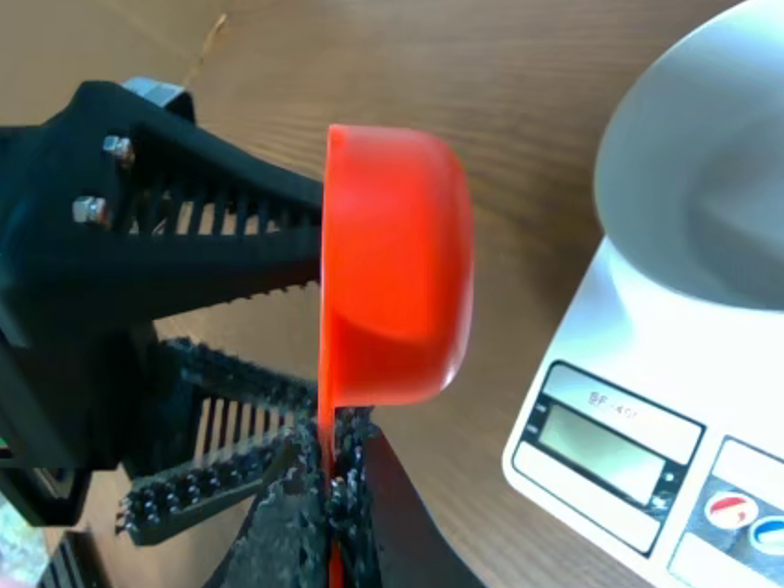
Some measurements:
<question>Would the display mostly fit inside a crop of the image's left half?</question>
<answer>no</answer>
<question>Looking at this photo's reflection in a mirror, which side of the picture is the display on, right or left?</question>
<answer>left</answer>
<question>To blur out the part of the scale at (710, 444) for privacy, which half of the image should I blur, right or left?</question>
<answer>right</answer>
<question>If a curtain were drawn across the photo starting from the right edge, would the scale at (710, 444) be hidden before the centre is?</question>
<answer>yes</answer>
